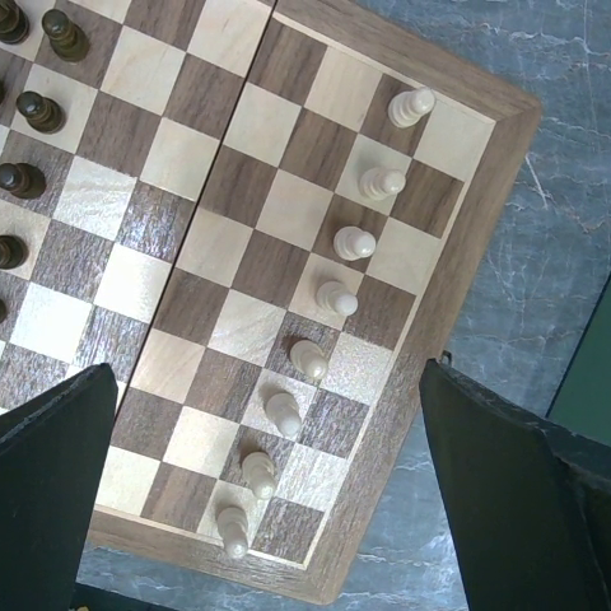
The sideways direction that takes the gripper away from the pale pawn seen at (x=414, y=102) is left.
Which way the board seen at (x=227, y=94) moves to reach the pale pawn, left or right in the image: right.
